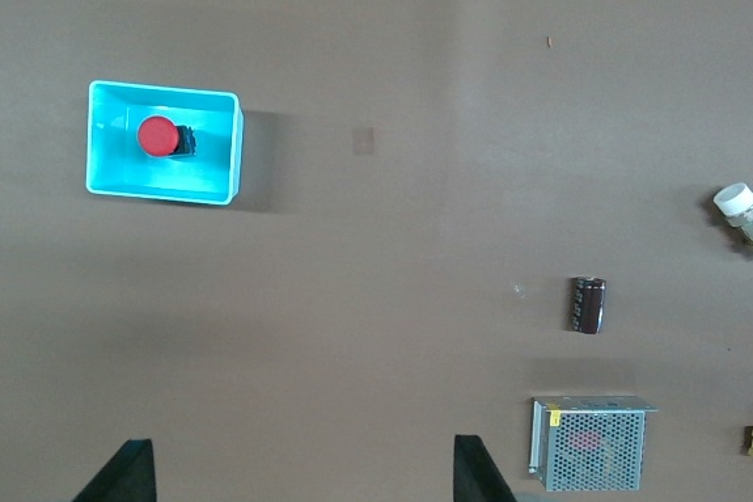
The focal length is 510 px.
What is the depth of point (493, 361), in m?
0.601
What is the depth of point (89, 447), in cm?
60.8
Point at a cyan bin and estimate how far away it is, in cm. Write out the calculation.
Pixel: (163, 193)
Opposite edges: (88, 136), (241, 150)
Apparent span = sqrt((241 - 88)^2 + (150 - 136)^2) = 154 px
True span: about 15.2 cm
Distance = focal length * true span / apparent span = 510 * 15.2 / 154 = 50.3 cm
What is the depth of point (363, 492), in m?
0.620
